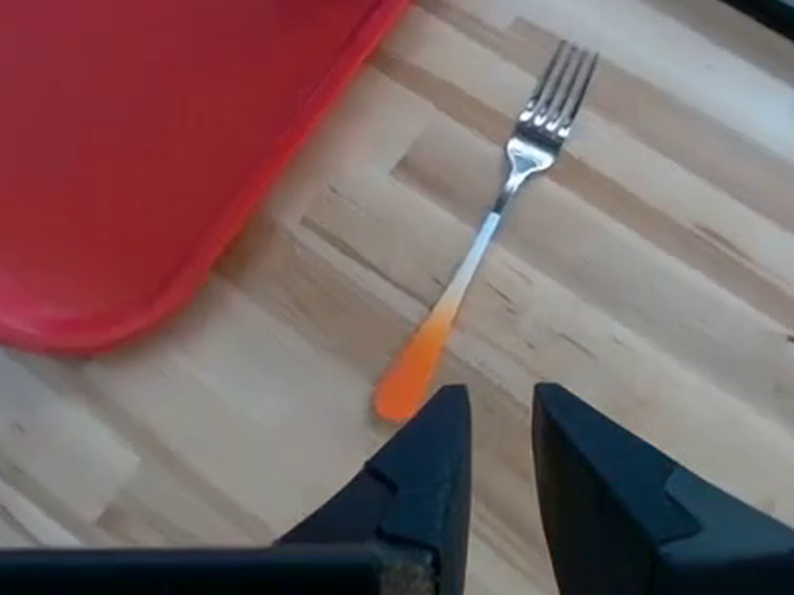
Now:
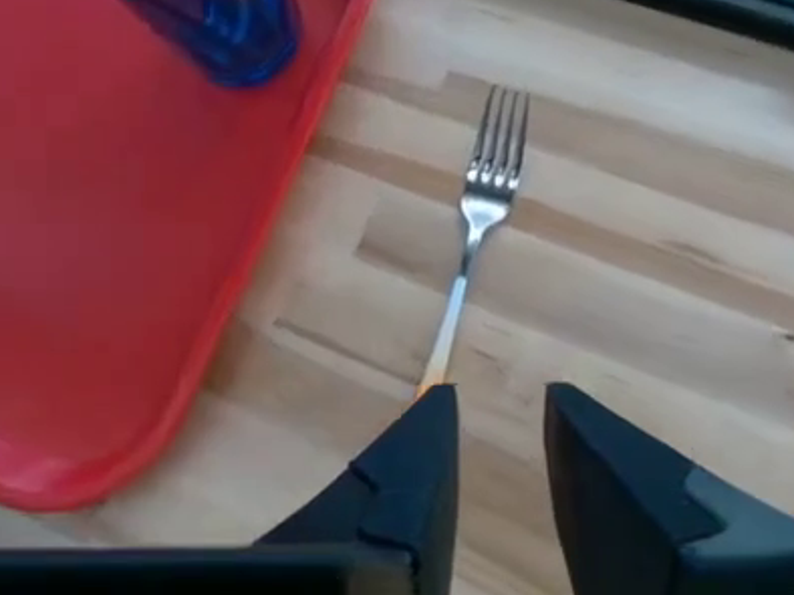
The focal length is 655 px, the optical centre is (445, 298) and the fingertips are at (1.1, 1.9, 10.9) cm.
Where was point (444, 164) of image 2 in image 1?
[498, 104]
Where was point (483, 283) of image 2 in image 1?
[513, 225]
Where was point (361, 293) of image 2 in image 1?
[392, 209]
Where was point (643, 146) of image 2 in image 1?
[693, 131]
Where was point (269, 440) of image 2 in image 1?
[272, 335]
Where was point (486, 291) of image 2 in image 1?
[515, 234]
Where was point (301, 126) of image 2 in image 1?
[363, 36]
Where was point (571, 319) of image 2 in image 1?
[591, 278]
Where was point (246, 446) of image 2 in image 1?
[248, 337]
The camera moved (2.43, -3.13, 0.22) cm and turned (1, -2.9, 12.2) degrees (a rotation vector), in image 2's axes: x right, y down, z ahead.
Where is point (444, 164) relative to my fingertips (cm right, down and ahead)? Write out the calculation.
In image 1: (498, 104)
Lens distortion: small
Corrected for the turn = (498, 104) rotated by (-1, 2.9, -12.2) degrees = (490, 105)
Shift in y = 105 - 164 = -59 px
Pixels from centre = 105 - 298 = -193 px
Depth = (focal length * move down - pixels from centre * move ahead) / shift = (655 * (-3.13) - (-193) * 0.22) / (-59) = (-2050.15 - (-42.46)) / (-59) = -2007.69 / (-59) = 34.0 cm
Right of the camera = (x - centre x) * depth / focal length = (444 - 445) * 34.0 / 655 = -0.1 cm
Down from the camera = (y - centre y) * depth / focal length = (164 - 298) * 34.0 / 655 = -7.0 cm
From the fingertips = (right, down, depth) - fingertips = (-0.1, -7.0, 34.0) - (1.1, 1.9, 10.9) = (-1.2, -8.9, 23.1) cm
Between the fingers? no
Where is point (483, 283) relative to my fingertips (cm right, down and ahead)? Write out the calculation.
In image 1: (513, 225)
Lens distortion: small
Corrected for the turn = (513, 225) rotated by (-1, 2.9, -12.2) degrees = (530, 220)
Shift in y = 220 - 283 = -63 px
Pixels from centre = 220 - 298 = -78 px
Depth = (focal length * move down - pixels from centre * move ahead) / shift = (655 * (-3.13) - (-78) * 0.22) / (-63) = (-2050.15 - (-17.16)) / (-63) = -2032.99 / (-63) = 32.3 cm
Right of the camera = (x - centre x) * depth / focal length = (483 - 445) * 32.3 / 655 = 1.9 cm
Down from the camera = (y - centre y) * depth / focal length = (283 - 298) * 32.3 / 655 = -0.7 cm
From the fingertips = (right, down, depth) - fingertips = (1.9, -0.7, 32.3) - (1.1, 1.9, 10.9) = (0.8, -2.6, 21.4) cm
Between the fingers? no
